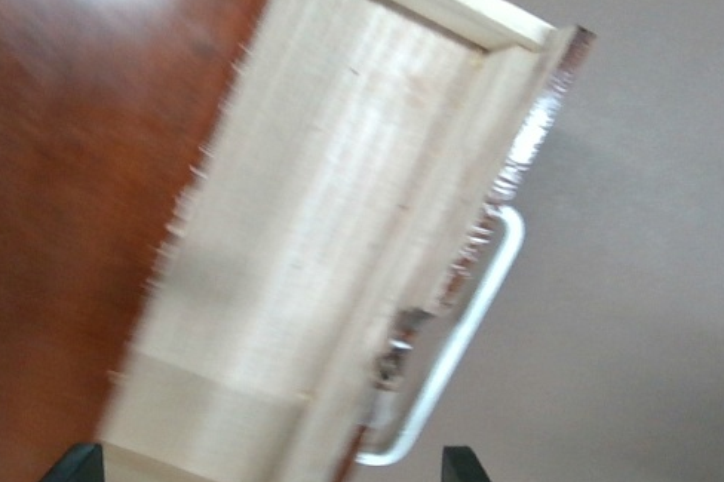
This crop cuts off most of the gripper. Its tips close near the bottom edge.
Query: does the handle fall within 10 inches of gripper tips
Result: yes
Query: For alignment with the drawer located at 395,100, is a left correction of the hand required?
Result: no
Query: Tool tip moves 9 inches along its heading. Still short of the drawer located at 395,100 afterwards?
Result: no
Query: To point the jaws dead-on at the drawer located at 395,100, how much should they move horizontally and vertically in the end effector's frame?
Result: right: 2.2 inches / up: 5.3 inches
